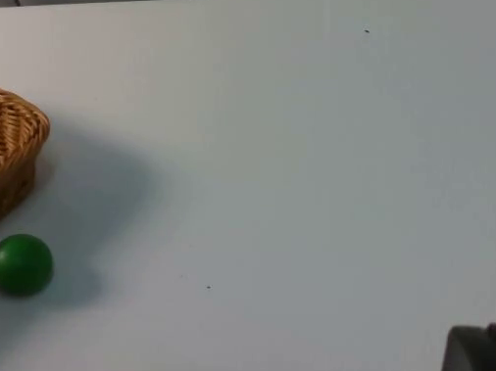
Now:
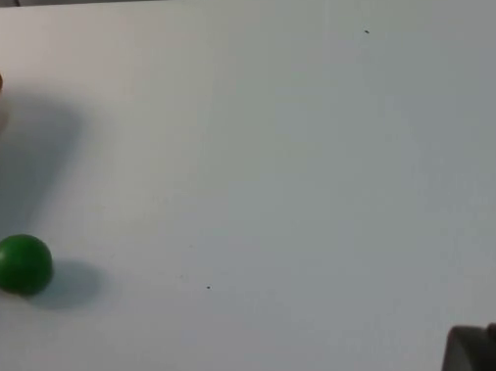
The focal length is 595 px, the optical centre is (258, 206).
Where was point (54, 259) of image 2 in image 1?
[54, 260]
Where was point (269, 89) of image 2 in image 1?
[269, 89]
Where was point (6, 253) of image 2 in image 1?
[7, 252]
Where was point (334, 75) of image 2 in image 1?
[335, 75]
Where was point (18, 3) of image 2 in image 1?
[18, 2]
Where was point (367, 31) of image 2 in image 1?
[367, 31]
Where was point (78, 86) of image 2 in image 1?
[79, 86]
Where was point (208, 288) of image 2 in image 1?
[208, 288]
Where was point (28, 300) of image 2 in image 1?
[27, 299]
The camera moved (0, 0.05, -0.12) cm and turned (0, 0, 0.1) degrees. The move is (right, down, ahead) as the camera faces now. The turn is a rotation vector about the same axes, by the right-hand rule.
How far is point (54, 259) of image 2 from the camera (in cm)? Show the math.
Match in image 1: (54, 260)
Lens distortion: small
Without the rotation = (54, 260) rotated by (0, 0, -0.1) degrees = (54, 260)
Parallax in y = 260 - 259 = 1 px, too small to triangulate
Depth by eye: about 48.0 cm
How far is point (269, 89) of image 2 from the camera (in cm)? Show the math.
Match in image 1: (269, 89)
Lens distortion: small
Without the rotation = (269, 89) rotated by (0, 0, -0.1) degrees = (269, 89)
Parallax in x = 269 - 269 = 0 px, too small to triangulate
Depth by eye: about 61.0 cm
